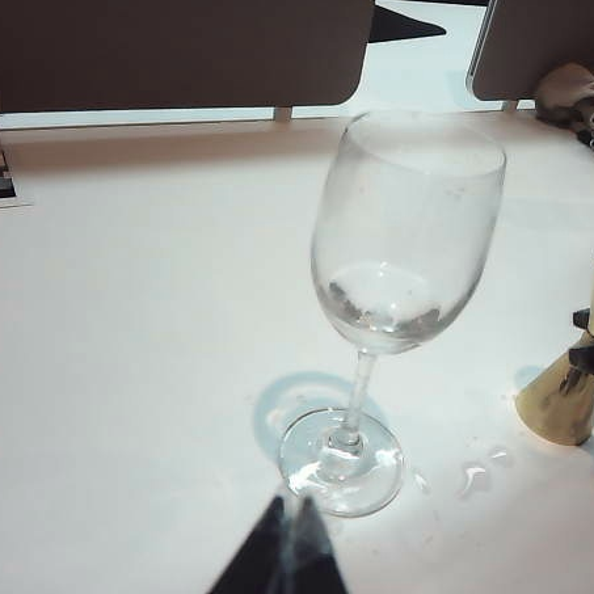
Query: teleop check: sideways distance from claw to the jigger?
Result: right: 14.0 centimetres
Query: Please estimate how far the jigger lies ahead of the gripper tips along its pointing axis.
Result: 23.7 centimetres
